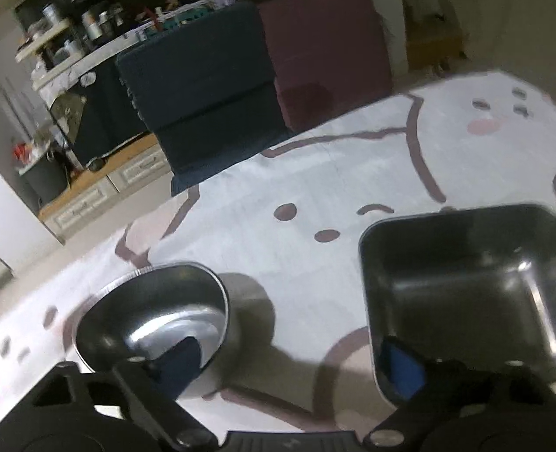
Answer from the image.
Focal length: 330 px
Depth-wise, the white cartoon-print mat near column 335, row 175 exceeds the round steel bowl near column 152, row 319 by 7.3 cm.
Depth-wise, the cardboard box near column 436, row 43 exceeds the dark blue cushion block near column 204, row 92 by 118.5 cm.
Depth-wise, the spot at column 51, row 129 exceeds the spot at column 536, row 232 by 138.4 cm.
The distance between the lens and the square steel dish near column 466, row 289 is 18.2 cm.
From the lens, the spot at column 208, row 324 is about 21.0 cm away.
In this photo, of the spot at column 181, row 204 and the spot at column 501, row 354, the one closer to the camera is the spot at column 501, row 354.
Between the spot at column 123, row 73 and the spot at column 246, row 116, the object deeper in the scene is the spot at column 246, row 116.
